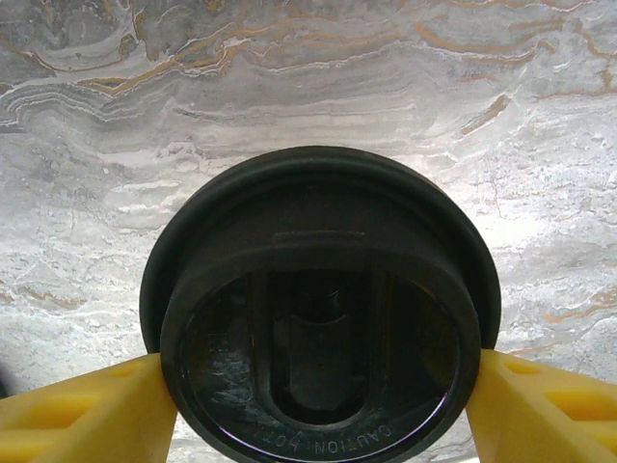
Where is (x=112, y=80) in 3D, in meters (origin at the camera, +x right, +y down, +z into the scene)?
(-0.089, -0.067, 0.166)

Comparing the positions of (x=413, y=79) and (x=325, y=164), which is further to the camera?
(x=413, y=79)

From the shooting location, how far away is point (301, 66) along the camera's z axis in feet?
0.536

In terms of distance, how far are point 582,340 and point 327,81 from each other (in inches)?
7.64

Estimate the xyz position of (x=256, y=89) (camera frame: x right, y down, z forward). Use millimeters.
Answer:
(-25, -63, 167)

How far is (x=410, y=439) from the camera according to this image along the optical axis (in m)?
0.088

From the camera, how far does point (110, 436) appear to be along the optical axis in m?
0.064

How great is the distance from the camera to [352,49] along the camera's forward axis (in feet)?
0.529

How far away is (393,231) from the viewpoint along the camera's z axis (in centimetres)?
7.3

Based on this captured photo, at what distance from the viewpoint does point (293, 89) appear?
0.546 ft

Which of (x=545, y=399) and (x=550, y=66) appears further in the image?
(x=550, y=66)

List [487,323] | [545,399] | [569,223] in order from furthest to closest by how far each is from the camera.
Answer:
[569,223] > [487,323] > [545,399]

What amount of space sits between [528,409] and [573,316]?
17.2 centimetres

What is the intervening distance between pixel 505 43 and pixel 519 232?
3.44 inches

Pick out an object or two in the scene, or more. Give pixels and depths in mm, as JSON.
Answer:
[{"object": "black lid", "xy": [318, 309], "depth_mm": 77}]

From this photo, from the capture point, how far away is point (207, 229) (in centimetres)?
8.3

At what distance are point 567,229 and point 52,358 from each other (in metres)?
0.285

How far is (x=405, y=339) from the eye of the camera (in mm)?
79
